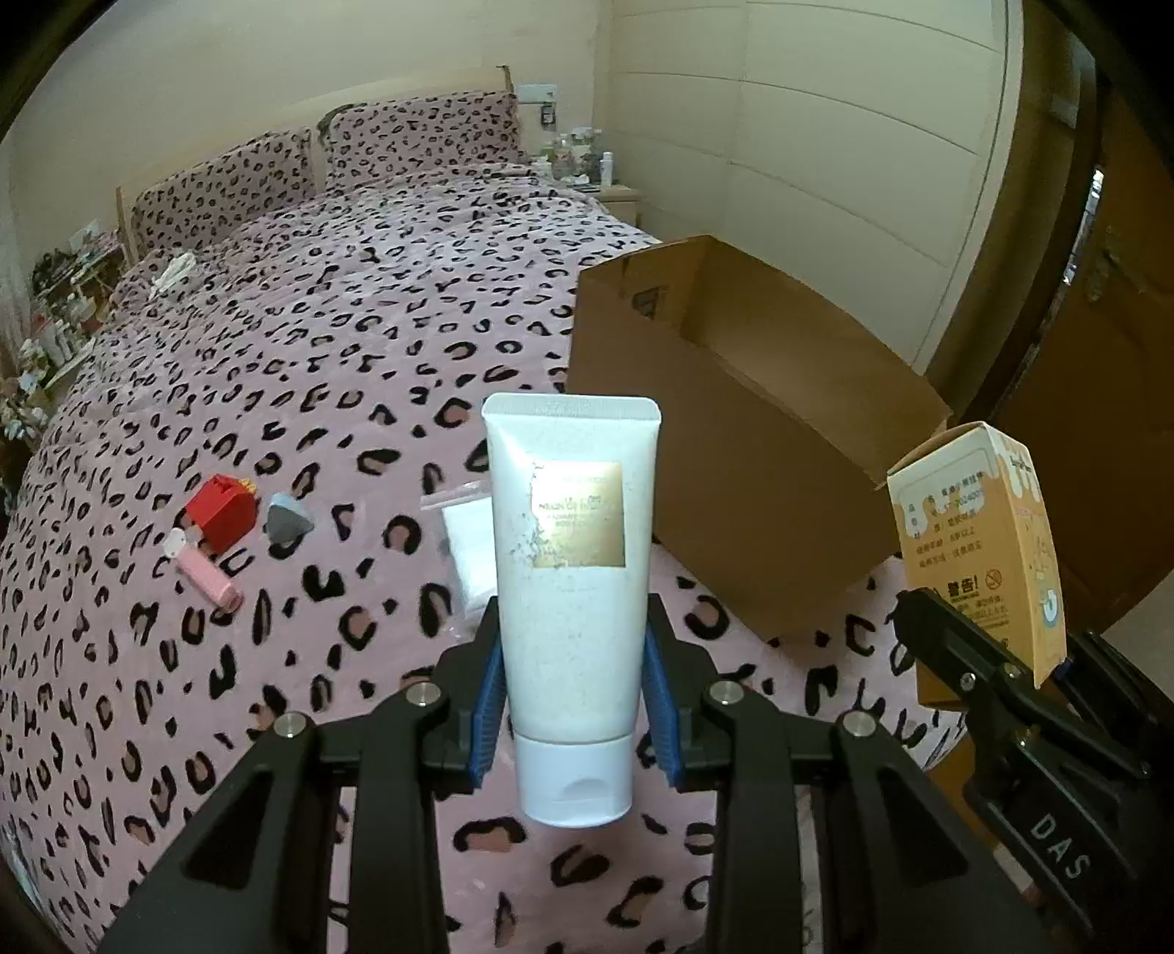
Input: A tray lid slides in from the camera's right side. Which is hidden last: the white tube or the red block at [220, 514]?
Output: The red block
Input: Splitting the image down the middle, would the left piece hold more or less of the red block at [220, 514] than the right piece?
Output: More
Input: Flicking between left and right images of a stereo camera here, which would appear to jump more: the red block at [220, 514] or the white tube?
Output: The white tube
